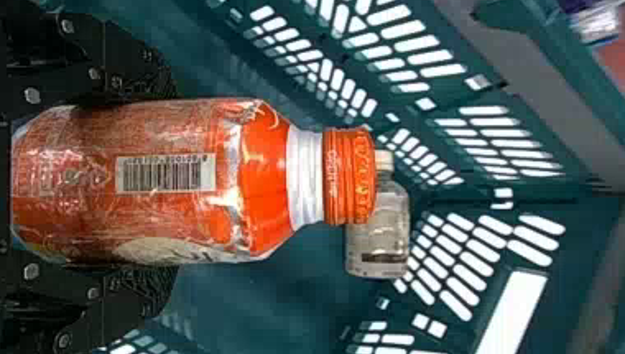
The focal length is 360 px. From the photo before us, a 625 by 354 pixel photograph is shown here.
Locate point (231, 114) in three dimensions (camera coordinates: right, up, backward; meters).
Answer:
(-0.031, 0.024, -0.137)

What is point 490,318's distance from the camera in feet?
0.866

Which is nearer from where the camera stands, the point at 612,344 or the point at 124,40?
the point at 124,40

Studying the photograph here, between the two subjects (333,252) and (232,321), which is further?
(333,252)

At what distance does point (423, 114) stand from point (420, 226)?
0.160 m

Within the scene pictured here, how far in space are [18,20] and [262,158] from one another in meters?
0.085

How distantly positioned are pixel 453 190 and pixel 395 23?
21.1 centimetres

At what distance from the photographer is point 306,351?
0.380 m

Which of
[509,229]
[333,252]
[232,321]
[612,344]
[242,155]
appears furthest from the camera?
[333,252]

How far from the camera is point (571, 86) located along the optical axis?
0.664 feet

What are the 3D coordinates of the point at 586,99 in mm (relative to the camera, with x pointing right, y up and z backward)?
(157, 44, -204)

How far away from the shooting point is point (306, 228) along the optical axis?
38.4 centimetres

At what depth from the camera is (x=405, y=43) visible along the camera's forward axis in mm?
246

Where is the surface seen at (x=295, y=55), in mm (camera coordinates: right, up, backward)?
(-16, 114, -334)

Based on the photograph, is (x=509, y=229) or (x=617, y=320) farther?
(x=509, y=229)

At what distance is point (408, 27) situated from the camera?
0.232 meters

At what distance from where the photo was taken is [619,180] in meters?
0.237

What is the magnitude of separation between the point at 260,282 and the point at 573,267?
10.50 inches

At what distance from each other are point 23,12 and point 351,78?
244 mm

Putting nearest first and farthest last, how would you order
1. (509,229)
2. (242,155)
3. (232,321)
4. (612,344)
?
(242,155) → (612,344) → (509,229) → (232,321)

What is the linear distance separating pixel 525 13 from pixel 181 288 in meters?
0.337

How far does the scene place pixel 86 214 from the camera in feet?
0.437

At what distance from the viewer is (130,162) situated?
0.133 meters
